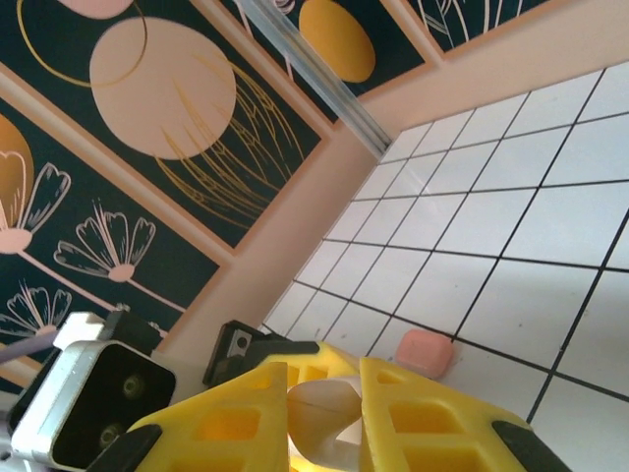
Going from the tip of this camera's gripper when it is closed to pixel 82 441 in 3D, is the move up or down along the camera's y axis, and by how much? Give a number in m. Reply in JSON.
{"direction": "down", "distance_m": 0.032}

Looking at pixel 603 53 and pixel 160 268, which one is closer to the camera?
pixel 603 53

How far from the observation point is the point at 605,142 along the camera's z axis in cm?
40.8

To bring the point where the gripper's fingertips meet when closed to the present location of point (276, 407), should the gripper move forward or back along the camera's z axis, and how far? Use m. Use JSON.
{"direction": "back", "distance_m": 0.025}

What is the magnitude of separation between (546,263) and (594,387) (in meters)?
0.13

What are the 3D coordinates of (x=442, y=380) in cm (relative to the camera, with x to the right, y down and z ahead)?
(12.2, 13.2, 36.5)

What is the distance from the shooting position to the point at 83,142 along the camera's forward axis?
65.5 cm

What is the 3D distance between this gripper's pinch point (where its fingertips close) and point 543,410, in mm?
271

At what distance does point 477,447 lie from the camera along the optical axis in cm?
5.6

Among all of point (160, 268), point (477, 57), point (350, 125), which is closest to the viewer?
point (477, 57)

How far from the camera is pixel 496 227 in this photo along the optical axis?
1.458 feet

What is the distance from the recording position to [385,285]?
1.726 feet

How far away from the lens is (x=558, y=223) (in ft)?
1.26

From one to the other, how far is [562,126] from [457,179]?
0.470ft

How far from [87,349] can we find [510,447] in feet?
0.46

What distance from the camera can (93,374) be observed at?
0.13 meters

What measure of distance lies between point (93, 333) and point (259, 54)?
0.74 metres

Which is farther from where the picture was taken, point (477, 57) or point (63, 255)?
point (63, 255)

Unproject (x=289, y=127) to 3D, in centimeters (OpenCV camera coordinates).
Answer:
(-5.2, -23.8, 81.8)

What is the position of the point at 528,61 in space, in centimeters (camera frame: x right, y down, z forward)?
(30.2, -25.2, 54.2)

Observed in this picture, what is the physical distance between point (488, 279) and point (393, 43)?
458mm

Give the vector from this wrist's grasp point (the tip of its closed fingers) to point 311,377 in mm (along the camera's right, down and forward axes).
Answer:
(-3, 21, 64)

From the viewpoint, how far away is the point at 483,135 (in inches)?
23.30

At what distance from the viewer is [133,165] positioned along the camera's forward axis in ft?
2.27

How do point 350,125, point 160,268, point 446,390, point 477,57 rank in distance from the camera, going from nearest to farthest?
1. point 446,390
2. point 477,57
3. point 160,268
4. point 350,125

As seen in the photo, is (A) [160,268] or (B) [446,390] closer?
(B) [446,390]

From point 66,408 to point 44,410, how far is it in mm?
12
